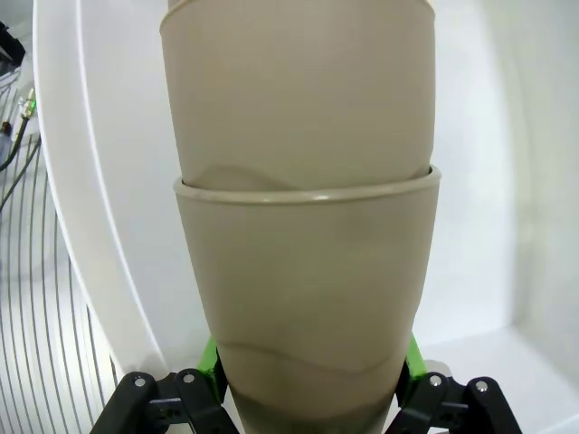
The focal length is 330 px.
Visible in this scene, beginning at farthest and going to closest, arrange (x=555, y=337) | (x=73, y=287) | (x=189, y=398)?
(x=73, y=287) > (x=555, y=337) > (x=189, y=398)

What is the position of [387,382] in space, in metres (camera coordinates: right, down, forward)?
(0.030, 0.049, 0.091)

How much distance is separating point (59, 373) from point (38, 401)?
0.086 m

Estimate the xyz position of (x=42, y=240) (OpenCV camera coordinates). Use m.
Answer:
(-0.406, 0.023, 0.425)

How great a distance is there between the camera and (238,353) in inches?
3.26

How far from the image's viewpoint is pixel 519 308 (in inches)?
10.80

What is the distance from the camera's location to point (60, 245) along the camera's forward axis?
42.5cm

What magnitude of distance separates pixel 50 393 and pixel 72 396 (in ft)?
0.170

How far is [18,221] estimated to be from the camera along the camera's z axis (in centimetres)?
42.9

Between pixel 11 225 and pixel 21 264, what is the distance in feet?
0.259

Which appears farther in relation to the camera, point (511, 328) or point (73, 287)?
point (73, 287)

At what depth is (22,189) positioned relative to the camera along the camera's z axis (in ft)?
1.452

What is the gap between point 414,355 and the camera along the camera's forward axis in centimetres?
10.6

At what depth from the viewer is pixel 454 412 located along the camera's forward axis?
81 millimetres

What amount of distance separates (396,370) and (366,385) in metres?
0.013

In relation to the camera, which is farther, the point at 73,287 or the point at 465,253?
the point at 73,287

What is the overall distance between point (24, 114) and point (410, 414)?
2.101ft

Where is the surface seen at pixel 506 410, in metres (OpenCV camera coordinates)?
(0.063, 0.054, 0.069)

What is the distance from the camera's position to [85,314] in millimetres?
403

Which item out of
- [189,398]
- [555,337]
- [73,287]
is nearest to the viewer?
[189,398]

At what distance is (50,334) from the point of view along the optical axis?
15.45 inches

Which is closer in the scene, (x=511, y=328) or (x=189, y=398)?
(x=189, y=398)

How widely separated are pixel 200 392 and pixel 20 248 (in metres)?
0.546
